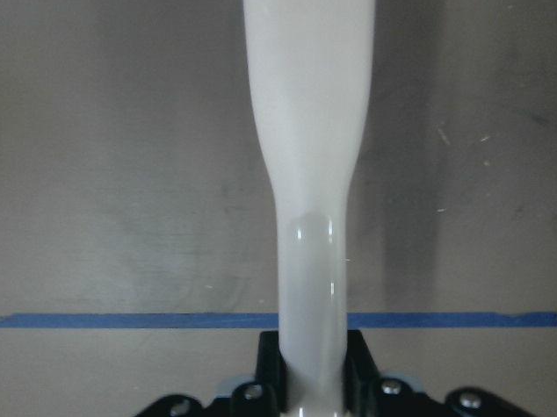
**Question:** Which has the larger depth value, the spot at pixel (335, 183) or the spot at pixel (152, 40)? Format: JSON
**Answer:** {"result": "spot at pixel (152, 40)"}

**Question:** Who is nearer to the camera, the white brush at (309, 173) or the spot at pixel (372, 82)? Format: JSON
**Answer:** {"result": "white brush at (309, 173)"}

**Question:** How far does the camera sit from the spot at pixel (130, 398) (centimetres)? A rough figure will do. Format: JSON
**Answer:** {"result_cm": 26}

